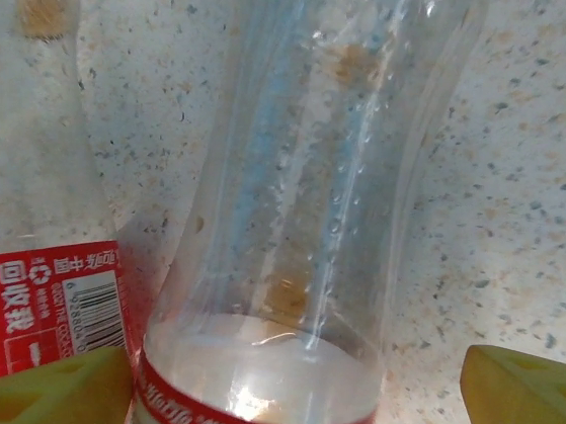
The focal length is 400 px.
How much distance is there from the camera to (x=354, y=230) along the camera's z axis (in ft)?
0.427

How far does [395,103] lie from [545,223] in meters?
0.059

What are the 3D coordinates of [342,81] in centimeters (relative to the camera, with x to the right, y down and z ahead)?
(2.0, -4.4, 13.3)

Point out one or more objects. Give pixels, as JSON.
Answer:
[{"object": "clear cola bottle", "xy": [289, 227]}]

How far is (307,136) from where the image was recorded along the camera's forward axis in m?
0.135

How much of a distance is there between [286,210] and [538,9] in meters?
0.100

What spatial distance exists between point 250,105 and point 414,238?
2.82 inches

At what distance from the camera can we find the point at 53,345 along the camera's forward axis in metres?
0.100

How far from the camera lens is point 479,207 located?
0.402 feet

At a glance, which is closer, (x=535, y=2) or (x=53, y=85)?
(x=535, y=2)

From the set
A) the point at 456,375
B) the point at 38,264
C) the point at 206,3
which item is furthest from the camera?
the point at 206,3

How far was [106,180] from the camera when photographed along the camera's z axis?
0.498 ft

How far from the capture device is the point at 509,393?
0.073m

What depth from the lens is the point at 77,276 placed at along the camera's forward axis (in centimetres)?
10.8

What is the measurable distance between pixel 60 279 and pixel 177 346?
0.043 m

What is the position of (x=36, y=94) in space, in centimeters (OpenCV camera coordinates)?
(-9.8, -4.7, 16.0)

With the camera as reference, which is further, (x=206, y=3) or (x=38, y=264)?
(x=206, y=3)

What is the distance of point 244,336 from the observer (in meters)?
0.083
